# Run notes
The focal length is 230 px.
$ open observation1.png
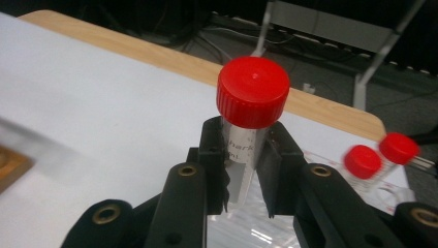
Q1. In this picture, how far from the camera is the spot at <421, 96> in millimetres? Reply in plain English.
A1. Around 1545 millimetres.

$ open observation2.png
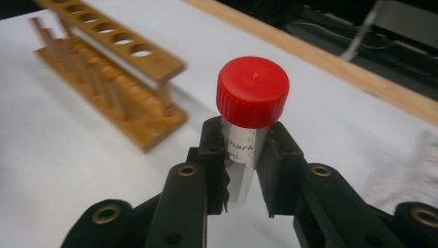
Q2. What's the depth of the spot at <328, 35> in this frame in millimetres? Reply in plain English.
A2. The camera is 1718 millimetres from the spot at <328, 35>.

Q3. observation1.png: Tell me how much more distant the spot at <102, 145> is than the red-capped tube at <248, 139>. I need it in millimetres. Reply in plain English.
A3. By about 201 millimetres.

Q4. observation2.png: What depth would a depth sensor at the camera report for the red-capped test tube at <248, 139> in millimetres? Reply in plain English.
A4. About 76 millimetres.

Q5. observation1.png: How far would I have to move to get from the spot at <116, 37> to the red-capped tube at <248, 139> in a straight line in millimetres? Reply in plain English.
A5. approx 528 millimetres

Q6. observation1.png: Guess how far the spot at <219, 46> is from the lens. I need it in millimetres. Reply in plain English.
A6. I'd say 1732 millimetres.

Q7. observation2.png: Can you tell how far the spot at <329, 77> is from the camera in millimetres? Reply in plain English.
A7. That's 360 millimetres.

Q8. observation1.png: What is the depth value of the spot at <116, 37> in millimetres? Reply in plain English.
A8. About 502 millimetres.

